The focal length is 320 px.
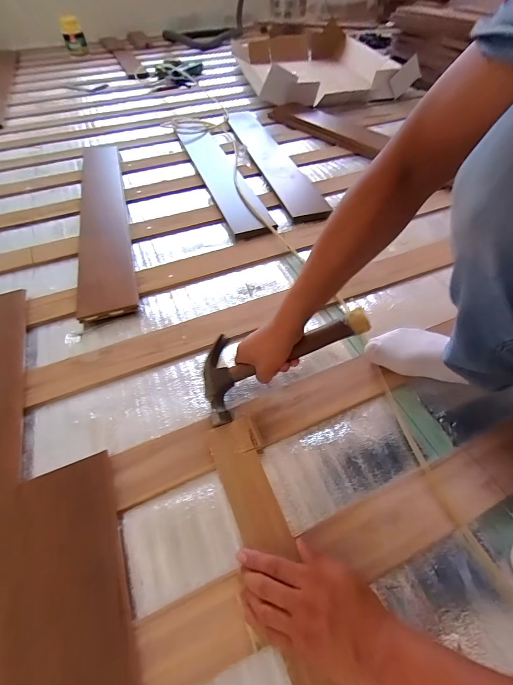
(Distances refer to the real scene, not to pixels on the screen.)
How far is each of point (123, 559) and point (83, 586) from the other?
5.2cm

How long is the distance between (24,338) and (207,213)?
0.563 m

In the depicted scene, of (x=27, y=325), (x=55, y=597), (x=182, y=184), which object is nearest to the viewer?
(x=55, y=597)

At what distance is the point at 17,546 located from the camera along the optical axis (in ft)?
1.355

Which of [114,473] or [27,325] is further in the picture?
[27,325]

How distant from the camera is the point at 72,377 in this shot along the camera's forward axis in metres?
0.575

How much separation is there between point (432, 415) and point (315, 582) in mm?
321

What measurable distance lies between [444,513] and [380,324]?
13.74 inches

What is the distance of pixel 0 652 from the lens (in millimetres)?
343

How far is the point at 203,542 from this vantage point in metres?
0.420

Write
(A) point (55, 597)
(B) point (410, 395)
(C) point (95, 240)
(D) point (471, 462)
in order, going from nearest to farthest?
(A) point (55, 597) < (D) point (471, 462) < (B) point (410, 395) < (C) point (95, 240)

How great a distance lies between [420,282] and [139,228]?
29.02 inches

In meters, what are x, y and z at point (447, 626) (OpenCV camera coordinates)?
(0.217, 0.322, 0.360)

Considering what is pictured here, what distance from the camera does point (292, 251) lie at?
793 millimetres

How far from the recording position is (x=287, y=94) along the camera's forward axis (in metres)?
1.429

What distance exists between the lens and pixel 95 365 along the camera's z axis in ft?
1.938

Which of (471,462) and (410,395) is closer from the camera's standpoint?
(471,462)

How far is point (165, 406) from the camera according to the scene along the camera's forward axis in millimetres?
545

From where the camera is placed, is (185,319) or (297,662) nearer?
(297,662)

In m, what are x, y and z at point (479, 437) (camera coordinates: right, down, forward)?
(0.347, 0.149, 0.493)

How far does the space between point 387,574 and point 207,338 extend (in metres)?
0.459

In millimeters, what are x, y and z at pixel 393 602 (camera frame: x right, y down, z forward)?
(163, 309, 376)

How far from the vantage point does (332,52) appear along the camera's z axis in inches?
79.16
